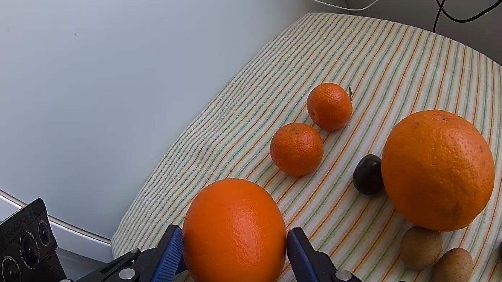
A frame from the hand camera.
Q1. the depth at the striped cloth located at x=398, y=71? A rough figure will do.
A1. 6 inches.

Q2. depth of the smaller knobby orange located at x=296, y=147
A rough figure will do.
A2. 5 inches.

Q3. Confirm or deny: the smaller knobby orange located at x=296, y=147 is wider than 3 inches.
A3. No.

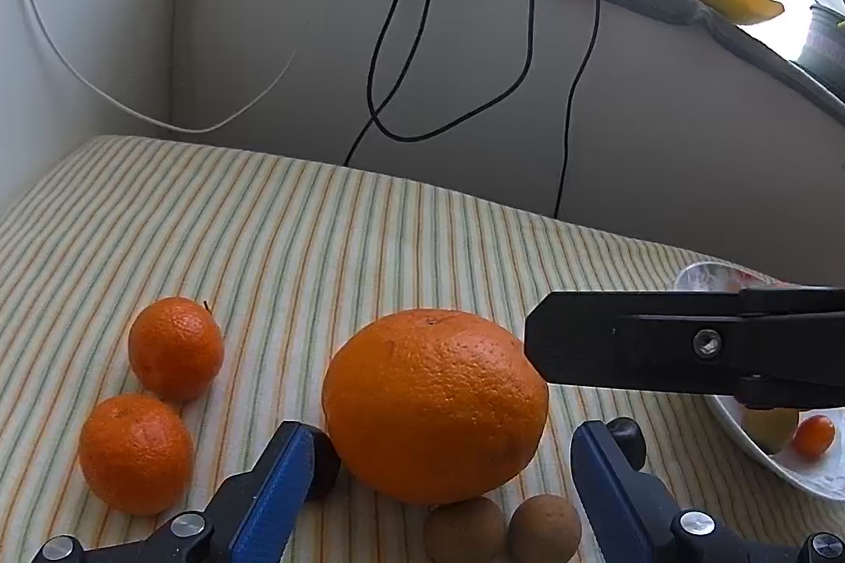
Q4. the depth at the large orange located at x=432, y=399? A rough figure will do.
A4. 5 inches.

Q5. Confirm or deny: the large orange located at x=432, y=399 is wider than 1 inch.
A5. Yes.

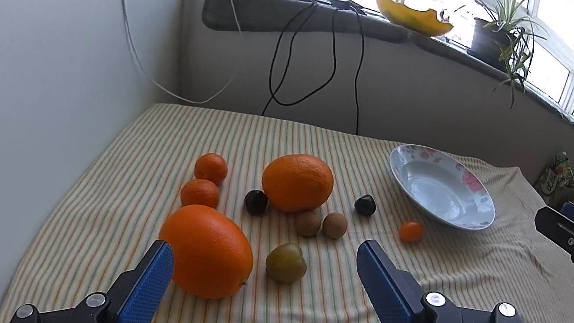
Q6. the depth at the big orange located at x=212, y=250? A rough figure will do.
A6. 7 inches.

Q7. Confirm or deny: the green fruit located at x=284, y=262 is wider than 2 inches.
A7. No.

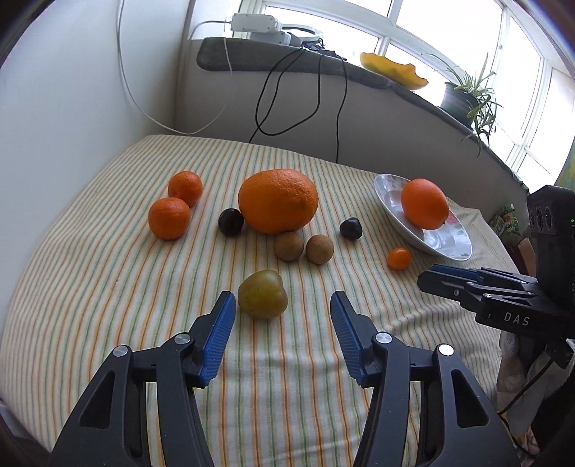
Q8. the depth at the large orange located at x=278, y=200? A rough figure will do.
A8. 7 inches.

